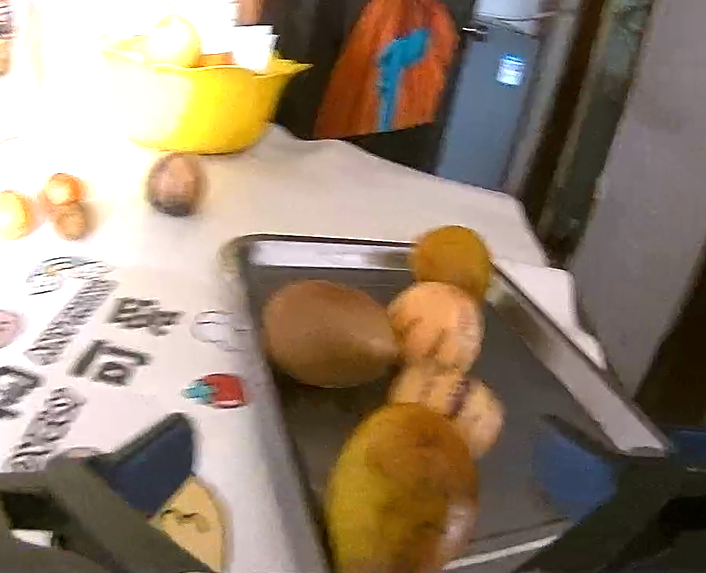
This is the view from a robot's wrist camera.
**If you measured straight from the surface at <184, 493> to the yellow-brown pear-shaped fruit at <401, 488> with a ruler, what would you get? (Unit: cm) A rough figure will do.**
About 9 cm

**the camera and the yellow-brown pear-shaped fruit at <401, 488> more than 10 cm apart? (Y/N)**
Y

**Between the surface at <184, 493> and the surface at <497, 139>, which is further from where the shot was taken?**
The surface at <497, 139>

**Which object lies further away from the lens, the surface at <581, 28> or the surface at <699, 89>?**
The surface at <581, 28>

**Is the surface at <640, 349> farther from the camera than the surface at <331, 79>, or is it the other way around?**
The surface at <640, 349>

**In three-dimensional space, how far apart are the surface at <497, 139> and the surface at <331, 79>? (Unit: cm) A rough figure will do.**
About 119 cm

